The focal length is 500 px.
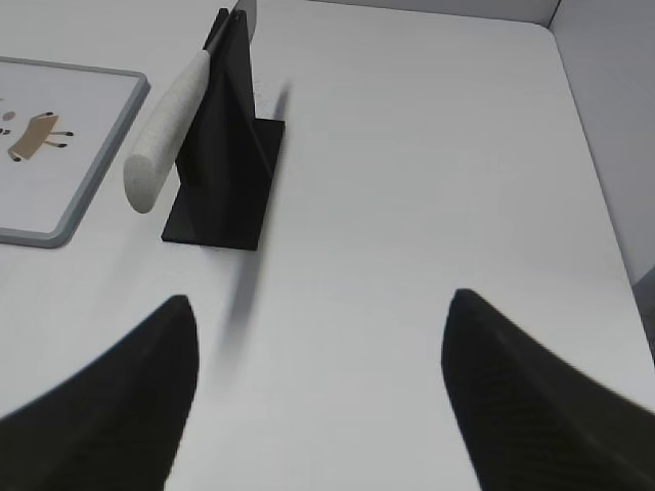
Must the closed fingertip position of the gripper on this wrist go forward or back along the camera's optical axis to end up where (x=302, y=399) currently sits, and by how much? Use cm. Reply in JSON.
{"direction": "forward", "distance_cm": 22.9}

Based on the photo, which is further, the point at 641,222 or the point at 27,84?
the point at 27,84

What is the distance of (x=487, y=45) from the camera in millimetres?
614

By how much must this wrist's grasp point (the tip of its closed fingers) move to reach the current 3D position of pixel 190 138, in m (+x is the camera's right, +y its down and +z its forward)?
(-0.089, -0.083, 0.206)

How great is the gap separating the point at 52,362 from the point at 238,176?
20.2 cm

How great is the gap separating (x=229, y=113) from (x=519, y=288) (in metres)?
0.27

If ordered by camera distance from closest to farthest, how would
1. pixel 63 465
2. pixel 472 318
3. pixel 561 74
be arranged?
pixel 63 465, pixel 472 318, pixel 561 74

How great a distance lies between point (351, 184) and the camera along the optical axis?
0.47m

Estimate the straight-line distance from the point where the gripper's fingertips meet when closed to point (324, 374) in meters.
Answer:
0.25

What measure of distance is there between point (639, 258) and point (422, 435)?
0.24 metres

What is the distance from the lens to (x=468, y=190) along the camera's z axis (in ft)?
1.55

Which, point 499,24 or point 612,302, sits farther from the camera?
point 499,24

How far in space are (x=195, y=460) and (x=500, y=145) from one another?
396mm

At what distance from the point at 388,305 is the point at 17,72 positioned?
455 millimetres

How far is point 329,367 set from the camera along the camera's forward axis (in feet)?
1.20

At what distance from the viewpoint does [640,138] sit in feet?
1.45

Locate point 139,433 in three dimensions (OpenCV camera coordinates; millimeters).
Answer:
(-32, 34, 84)

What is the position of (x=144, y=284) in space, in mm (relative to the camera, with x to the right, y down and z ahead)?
(-145, 46, 395)

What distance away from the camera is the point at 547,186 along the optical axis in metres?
0.48

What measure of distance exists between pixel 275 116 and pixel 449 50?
23.7cm

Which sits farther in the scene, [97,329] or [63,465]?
[97,329]

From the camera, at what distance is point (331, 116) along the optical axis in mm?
525

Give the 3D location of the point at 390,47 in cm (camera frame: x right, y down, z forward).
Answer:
(7.3, -21.4, 60.1)

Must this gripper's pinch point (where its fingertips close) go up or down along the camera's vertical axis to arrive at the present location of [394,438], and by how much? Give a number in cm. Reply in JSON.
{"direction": "down", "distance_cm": 11.7}

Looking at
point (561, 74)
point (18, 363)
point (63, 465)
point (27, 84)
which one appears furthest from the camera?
point (561, 74)

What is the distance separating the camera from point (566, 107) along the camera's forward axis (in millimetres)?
552

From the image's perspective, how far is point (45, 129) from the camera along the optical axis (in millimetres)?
482
